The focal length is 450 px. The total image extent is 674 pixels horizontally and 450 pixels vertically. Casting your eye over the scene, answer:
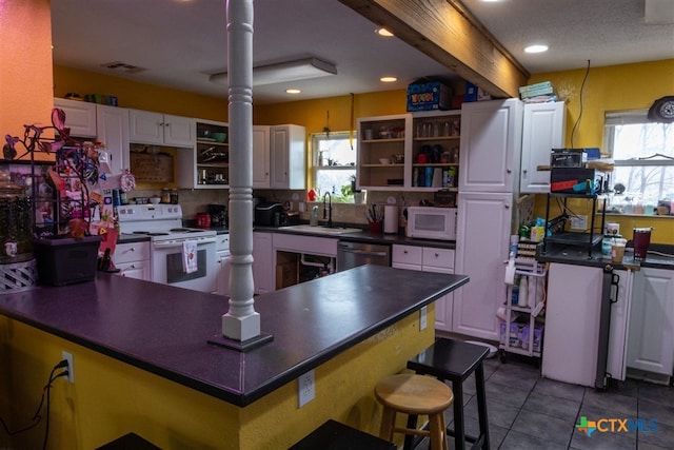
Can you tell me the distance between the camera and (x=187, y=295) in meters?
1.97

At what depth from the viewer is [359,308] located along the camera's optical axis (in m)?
1.80

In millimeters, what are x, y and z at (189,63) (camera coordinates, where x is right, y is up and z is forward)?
(-1295, 1410, 3977)

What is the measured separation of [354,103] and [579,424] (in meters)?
3.77

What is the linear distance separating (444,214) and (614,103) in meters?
1.65

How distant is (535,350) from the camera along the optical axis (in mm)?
3541

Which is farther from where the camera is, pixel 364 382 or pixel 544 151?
pixel 544 151

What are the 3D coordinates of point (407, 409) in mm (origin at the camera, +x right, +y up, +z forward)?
(254, -669, 1648)

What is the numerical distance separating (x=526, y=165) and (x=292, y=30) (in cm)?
221

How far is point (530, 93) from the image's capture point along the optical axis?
3781mm

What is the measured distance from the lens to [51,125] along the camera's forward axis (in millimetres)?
2104

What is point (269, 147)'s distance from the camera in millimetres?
5457

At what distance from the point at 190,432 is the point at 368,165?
3.81 metres

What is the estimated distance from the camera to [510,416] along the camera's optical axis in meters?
2.78

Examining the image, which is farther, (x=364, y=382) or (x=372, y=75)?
(x=372, y=75)

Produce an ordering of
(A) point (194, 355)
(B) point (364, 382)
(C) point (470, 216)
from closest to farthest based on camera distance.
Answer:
(A) point (194, 355)
(B) point (364, 382)
(C) point (470, 216)

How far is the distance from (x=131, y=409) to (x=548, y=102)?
3661 mm

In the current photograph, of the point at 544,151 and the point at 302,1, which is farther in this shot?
the point at 544,151

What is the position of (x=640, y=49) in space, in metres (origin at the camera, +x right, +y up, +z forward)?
(2.22, 1.28, 3.32)

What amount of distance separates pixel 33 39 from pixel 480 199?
3237mm

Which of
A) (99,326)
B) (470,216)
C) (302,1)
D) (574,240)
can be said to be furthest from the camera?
(470,216)

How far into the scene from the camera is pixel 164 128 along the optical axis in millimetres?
4664

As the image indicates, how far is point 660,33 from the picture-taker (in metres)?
2.96
